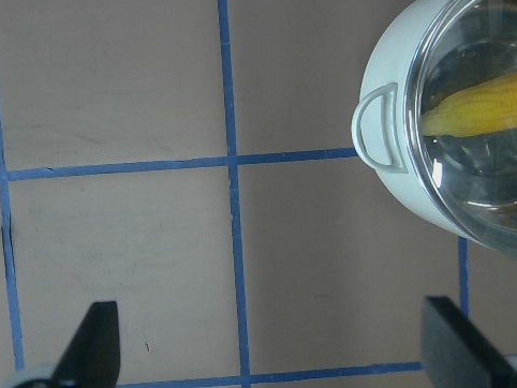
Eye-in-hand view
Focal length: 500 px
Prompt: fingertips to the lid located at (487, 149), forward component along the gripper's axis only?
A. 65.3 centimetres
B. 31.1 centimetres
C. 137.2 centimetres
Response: B

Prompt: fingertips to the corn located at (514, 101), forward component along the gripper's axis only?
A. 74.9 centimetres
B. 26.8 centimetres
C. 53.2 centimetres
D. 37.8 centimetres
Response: B

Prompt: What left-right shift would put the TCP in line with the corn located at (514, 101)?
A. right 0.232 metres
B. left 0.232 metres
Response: A

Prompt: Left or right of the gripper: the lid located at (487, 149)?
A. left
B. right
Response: B

